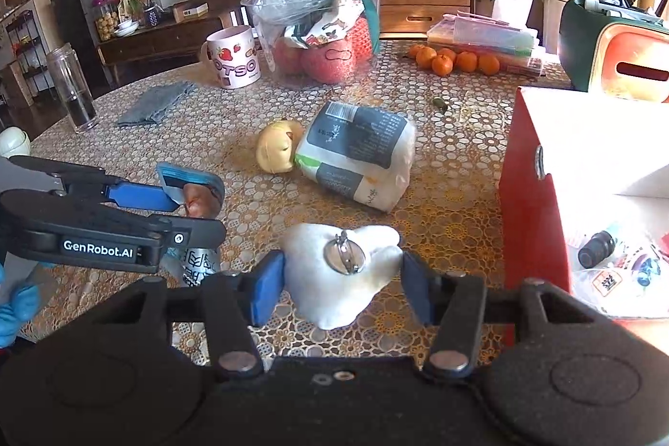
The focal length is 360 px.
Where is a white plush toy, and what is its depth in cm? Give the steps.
Position in the image: (337, 268)
Endpoints: (339, 326), (341, 229)
Span in pixels = √((341 − 339)² + (326 − 229)²) = 97 px
True span ≈ 3.9 cm
Distance from the camera = focal length × true span ÷ span in pixels = 360 × 3.9 ÷ 97 = 14.5 cm
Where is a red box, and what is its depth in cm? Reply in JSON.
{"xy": [531, 211], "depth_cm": 20.9}
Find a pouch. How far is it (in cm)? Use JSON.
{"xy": [199, 197], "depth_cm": 22.5}
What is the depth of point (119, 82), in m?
2.34
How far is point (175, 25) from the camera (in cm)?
190.1
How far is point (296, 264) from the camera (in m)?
0.14
